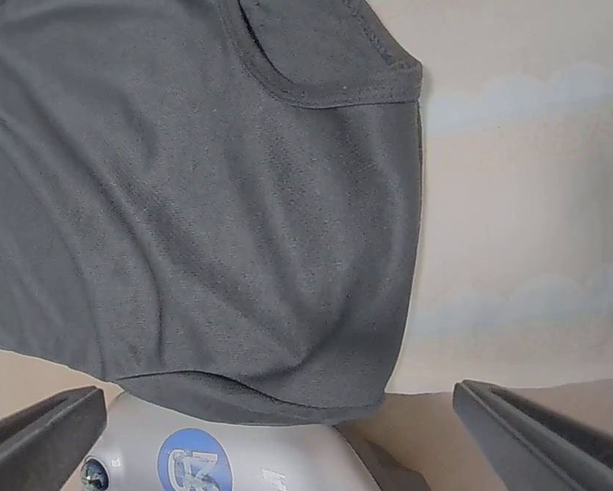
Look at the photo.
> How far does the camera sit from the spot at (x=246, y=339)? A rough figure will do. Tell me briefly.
168 mm.
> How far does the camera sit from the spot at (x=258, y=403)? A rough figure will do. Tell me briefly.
165 mm.
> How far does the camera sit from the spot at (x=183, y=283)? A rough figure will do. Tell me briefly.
176 mm.
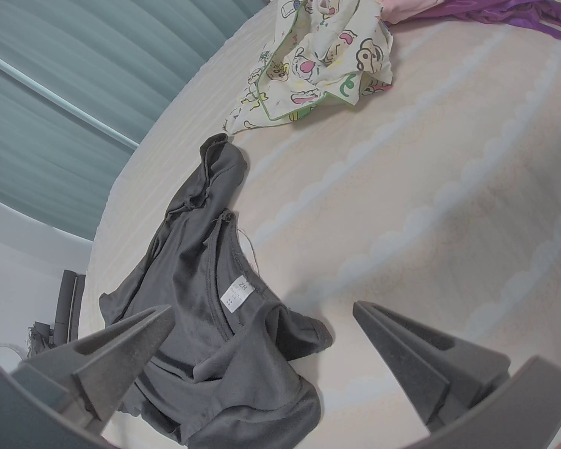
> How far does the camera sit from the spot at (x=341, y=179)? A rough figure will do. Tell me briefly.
167 mm.
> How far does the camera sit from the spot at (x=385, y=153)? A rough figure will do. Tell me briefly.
151 mm.
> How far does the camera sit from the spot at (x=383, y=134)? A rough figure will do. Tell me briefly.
156 mm.
